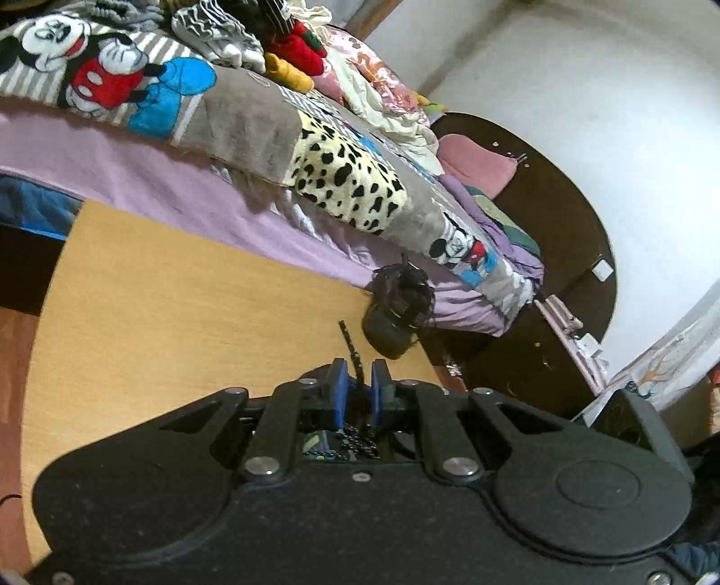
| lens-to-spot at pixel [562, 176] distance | 152.2 cm |
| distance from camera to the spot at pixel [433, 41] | 210.0 cm |
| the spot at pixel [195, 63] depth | 36.3 cm |
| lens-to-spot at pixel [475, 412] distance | 8.9 cm |
